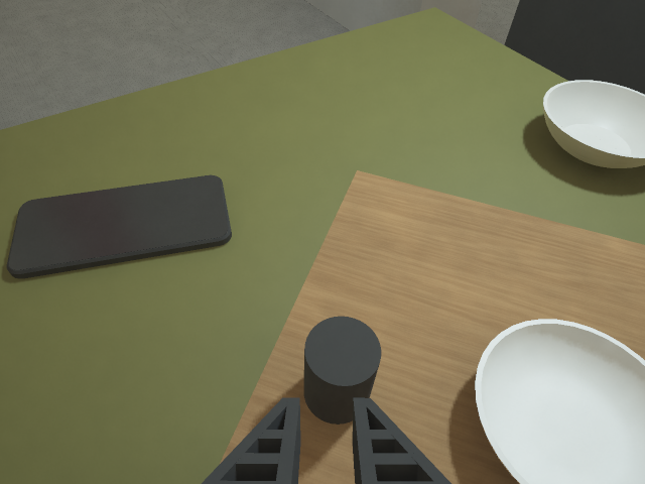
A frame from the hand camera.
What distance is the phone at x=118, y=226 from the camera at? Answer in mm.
324 mm

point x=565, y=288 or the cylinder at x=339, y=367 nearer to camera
the cylinder at x=339, y=367

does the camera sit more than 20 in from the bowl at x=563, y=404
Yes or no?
no

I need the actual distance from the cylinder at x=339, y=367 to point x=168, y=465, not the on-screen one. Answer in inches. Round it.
4 in

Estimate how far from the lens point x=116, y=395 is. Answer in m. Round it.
0.25 m

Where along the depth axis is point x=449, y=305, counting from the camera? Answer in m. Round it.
0.30 m

